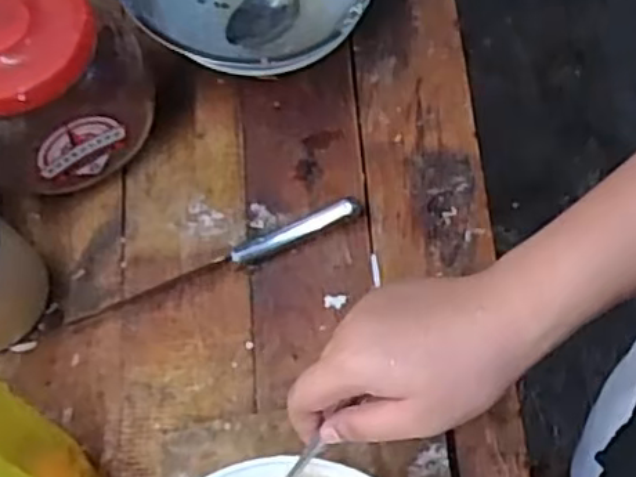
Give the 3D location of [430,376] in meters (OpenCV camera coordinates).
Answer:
(0.052, 0.063, 0.371)

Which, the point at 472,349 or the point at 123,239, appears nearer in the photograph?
the point at 472,349

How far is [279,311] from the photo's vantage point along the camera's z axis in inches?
22.59

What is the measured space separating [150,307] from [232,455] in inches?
4.71

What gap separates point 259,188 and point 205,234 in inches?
2.01

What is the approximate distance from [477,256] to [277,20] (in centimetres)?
22.3

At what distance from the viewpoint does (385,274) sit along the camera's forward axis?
572 millimetres

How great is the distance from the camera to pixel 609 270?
362 mm

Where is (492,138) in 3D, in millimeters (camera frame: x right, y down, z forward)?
(315, -178, 1457)

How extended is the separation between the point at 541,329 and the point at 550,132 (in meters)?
1.174

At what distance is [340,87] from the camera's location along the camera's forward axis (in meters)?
0.621

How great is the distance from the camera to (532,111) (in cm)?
146.9

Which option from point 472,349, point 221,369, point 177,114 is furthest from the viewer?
point 177,114

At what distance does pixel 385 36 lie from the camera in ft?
2.095

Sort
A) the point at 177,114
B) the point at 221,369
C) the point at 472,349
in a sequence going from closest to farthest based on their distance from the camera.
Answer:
the point at 472,349 < the point at 221,369 < the point at 177,114

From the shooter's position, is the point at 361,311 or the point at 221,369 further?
the point at 221,369

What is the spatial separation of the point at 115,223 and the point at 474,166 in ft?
0.844

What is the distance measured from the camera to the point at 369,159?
60.1cm

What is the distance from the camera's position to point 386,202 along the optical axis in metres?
0.588

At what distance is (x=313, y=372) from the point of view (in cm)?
39.7

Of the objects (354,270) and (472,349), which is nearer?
(472,349)

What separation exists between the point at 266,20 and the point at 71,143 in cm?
16.3

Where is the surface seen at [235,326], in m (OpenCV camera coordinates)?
(-0.053, 0.060, 0.572)
